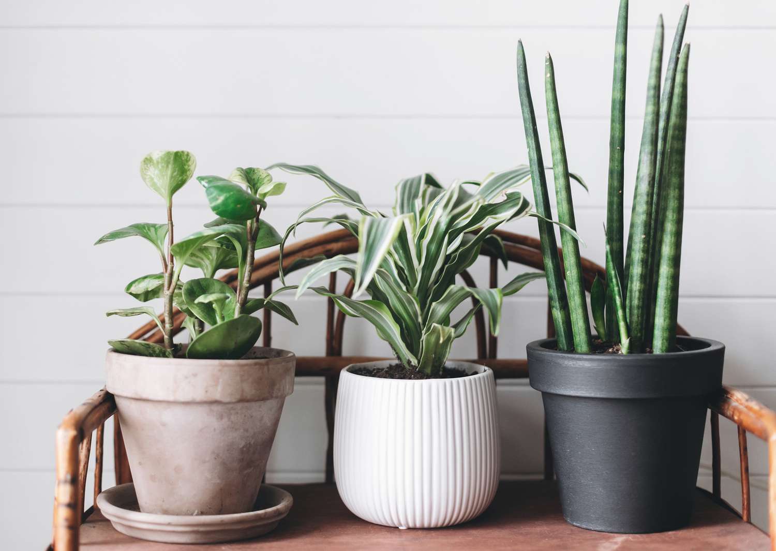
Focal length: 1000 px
Q1. Before I do anything, I need to know how wide the black plastic pot seen at (x=626, y=431) is. Reply in plain English.
A1. The black plastic pot seen at (x=626, y=431) measures 0.137 metres across.

Q2. longest dimension the cylindrical snake plant leaf seen at (x=661, y=170)
Reply in plain English.
A2. The estimate for the length of the cylindrical snake plant leaf seen at (x=661, y=170) is 0.278 metres.

Q3. Across, is the ribbed white planter bigger than 0.2 metres?
A3. No

Q4. Does the potted plant seen at (x=220, y=362) fit in 0.06 metres of space side to side?
A4. No

Q5. What is the longest dimension of the terracotta saucer? Reply in plain English.
A5. The estimated length of the terracotta saucer is 0.138 metres.

